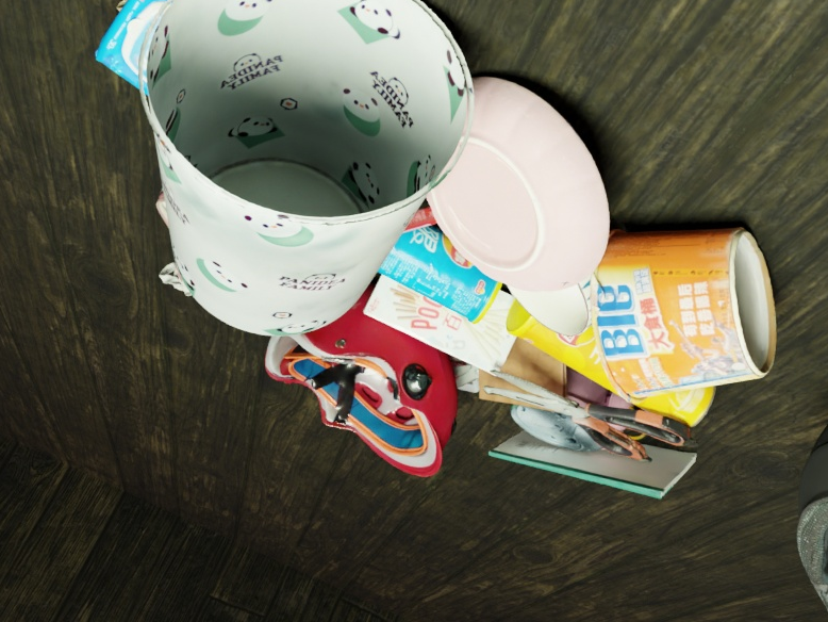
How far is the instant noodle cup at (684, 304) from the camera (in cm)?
81.0
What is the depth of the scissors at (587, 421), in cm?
101.5
